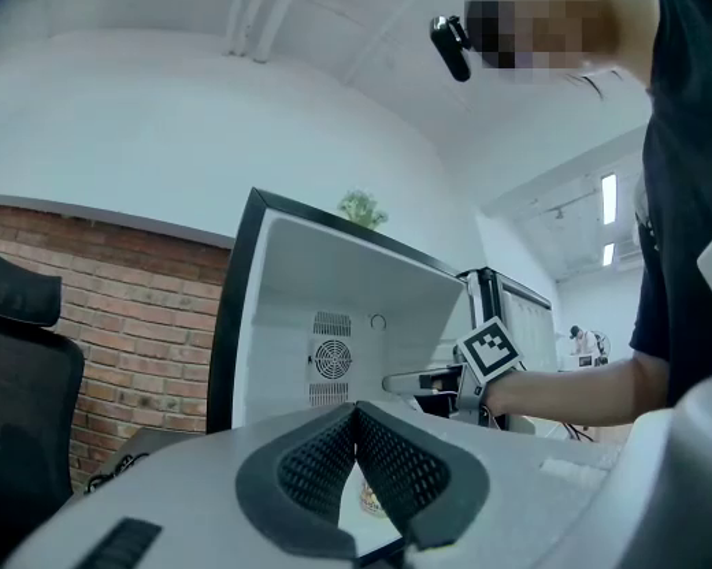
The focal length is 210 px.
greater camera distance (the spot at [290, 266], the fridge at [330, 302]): The fridge at [330, 302].
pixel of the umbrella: Can't see any umbrella.
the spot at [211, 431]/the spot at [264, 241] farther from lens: The spot at [264, 241].
